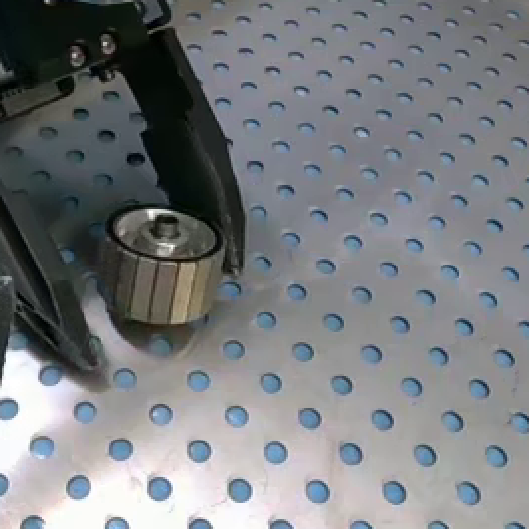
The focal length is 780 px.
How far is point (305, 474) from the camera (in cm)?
21.0
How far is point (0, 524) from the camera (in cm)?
19.2
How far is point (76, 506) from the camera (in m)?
0.20
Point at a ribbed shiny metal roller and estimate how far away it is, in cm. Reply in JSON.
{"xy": [164, 255], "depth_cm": 21.7}
